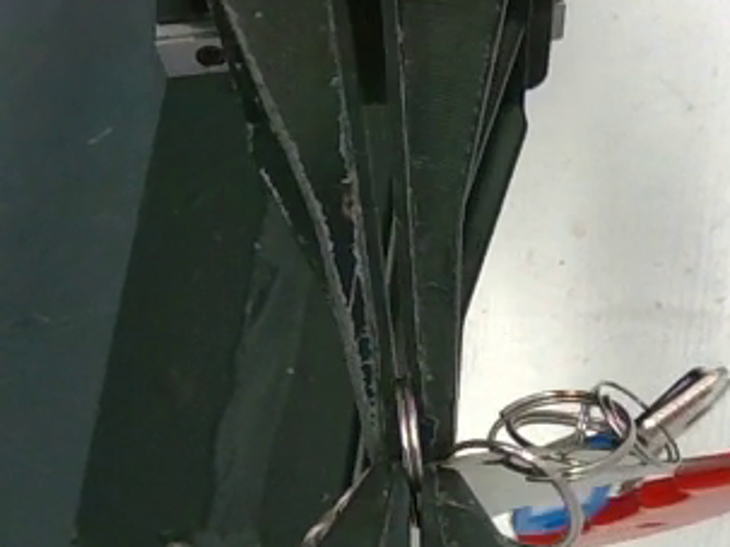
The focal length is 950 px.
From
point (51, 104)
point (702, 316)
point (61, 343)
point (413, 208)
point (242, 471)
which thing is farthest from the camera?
point (51, 104)

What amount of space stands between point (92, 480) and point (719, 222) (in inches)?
12.70

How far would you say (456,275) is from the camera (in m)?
0.14

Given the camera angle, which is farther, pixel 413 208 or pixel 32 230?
pixel 32 230

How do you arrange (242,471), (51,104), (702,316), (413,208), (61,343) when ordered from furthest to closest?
(51,104)
(61,343)
(242,471)
(702,316)
(413,208)

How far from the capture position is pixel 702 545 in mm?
382

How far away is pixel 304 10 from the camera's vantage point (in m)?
0.13

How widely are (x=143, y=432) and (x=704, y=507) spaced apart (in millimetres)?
346

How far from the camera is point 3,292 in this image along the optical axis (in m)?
0.52

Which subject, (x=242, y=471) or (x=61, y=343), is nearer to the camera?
(x=242, y=471)

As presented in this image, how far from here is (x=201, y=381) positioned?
0.47 meters

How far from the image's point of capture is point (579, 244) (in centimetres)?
44.0

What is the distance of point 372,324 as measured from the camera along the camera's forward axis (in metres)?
0.14

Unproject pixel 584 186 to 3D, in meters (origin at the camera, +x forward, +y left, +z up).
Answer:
(0.449, -0.104, 0.040)

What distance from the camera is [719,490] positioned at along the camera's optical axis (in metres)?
0.17

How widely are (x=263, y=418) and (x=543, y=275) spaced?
0.487ft

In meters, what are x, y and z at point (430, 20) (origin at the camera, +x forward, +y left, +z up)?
(0.133, -0.009, 0.034)

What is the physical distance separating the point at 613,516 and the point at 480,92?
72 millimetres

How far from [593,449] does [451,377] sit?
2.8 centimetres

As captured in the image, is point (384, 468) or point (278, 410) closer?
point (384, 468)

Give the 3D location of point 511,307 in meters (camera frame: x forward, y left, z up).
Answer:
(0.439, -0.069, -0.016)

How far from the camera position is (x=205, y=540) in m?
0.44

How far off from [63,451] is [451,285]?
38.3 centimetres
